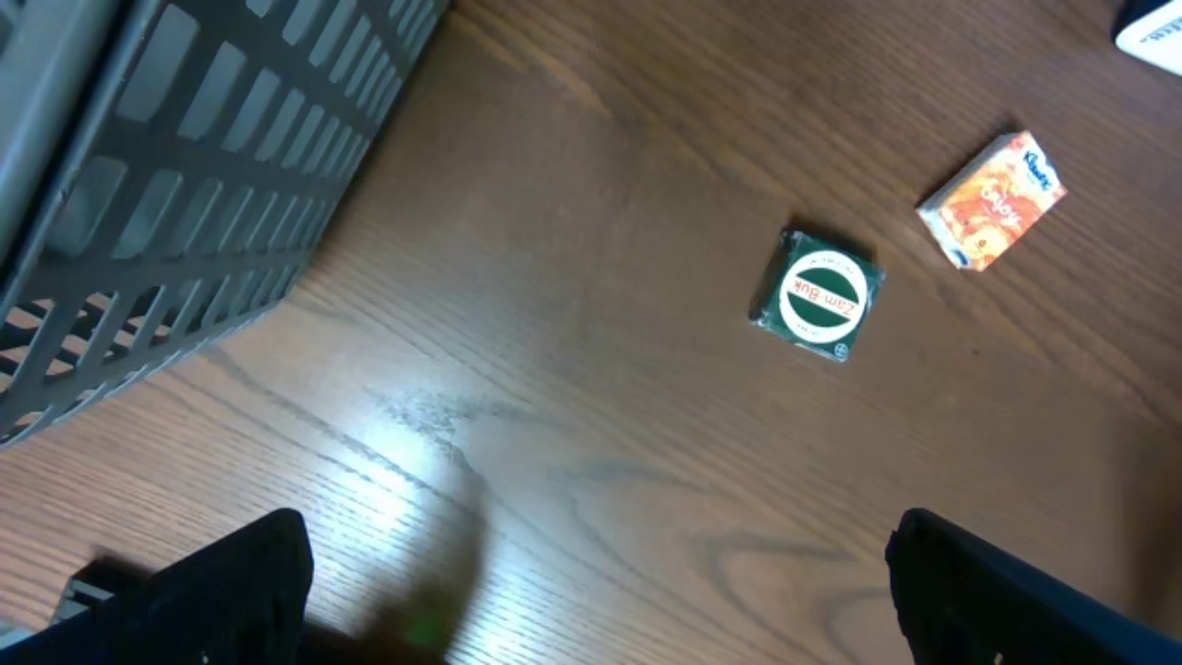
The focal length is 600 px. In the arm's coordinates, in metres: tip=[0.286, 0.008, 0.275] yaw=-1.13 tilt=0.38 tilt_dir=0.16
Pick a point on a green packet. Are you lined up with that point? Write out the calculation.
Green packet: pixel (815, 307)
Spot straight below the gripper: (543, 346)
Error right in the picture ≈ 0.163 m
Error up in the picture ≈ 0.027 m
Picture right, in the arm's axes = (cos(yaw), sin(yaw)) = (cos(-1.13), sin(-1.13)) = (0.427, -0.904)
Picture up, in the arm's axes = (-sin(yaw), cos(yaw)) = (0.904, 0.427)
Move = error right · picture right + error up · picture up = 0.163 · (0.427, -0.904) + 0.027 · (0.904, 0.427) = (0.094, -0.136) m
Goal = tip + move = (0.286, 0.008) + (0.094, -0.136) = (0.380, -0.128) m
Distance to move = √(0.094² + (-0.136)²) = 0.165 m
Lined up (within 0.02 m)? 0.165 ≥ 0.02, so no
